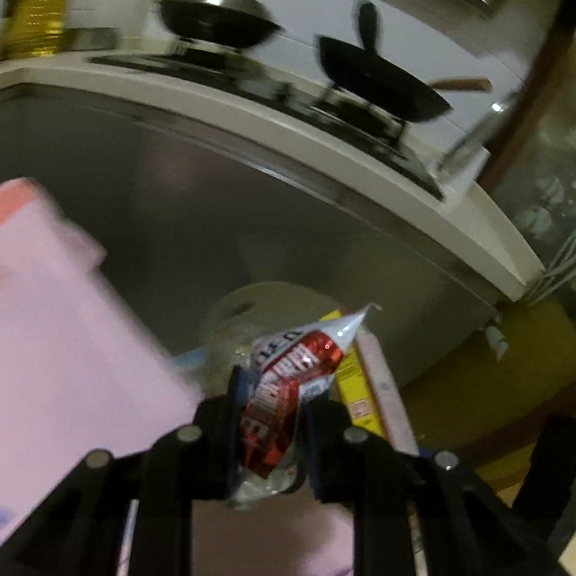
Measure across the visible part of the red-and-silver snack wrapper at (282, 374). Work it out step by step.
True size ≈ 2.7 cm
Edge pixels: (251, 358), (319, 394)
Size in pixels = √((319 − 251)² + (394 − 358)²) = 77 px
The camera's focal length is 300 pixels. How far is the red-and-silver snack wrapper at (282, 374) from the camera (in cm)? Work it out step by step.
Distance = focal length × true size / size in pixels = 300 × 2.7 / 77 = 10.5 cm
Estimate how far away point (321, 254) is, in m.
0.491
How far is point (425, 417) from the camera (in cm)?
57.2
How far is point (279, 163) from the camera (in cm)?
40.9
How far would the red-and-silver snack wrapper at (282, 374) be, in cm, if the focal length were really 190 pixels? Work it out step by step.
Distance = focal length × true size / size in pixels = 190 × 2.7 / 77 = 6.7 cm
